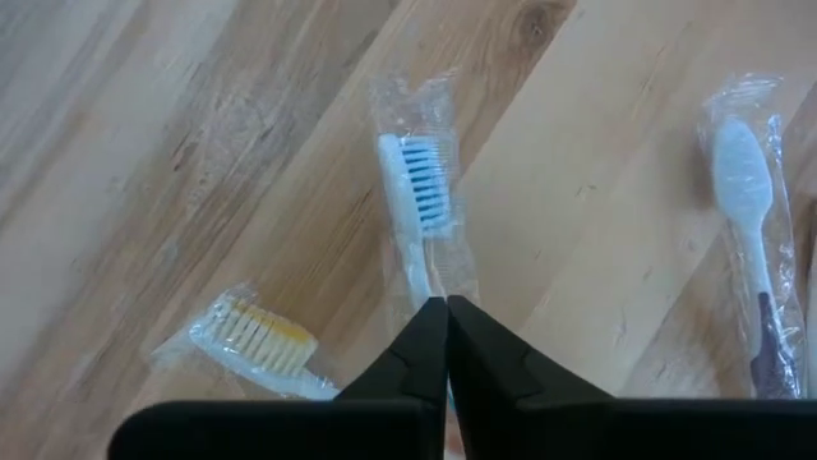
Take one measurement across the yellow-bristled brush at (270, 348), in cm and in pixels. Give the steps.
Real size ≈ 1.9 cm
Endpoints: (250, 379), (290, 320)
Apparent size = √((290 - 250)² + (379 - 320)²) = 71 px
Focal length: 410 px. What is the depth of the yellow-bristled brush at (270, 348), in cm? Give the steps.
Depth = focal length · real size / apparent size = 410 · 1.9 / 71 = 11.0 cm
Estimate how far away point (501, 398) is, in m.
0.063
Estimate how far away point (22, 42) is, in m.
0.105
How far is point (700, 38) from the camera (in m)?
0.139
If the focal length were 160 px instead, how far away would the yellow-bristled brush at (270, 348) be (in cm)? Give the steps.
Depth = focal length · real size / apparent size = 160 · 1.9 / 71 = 4.3 cm
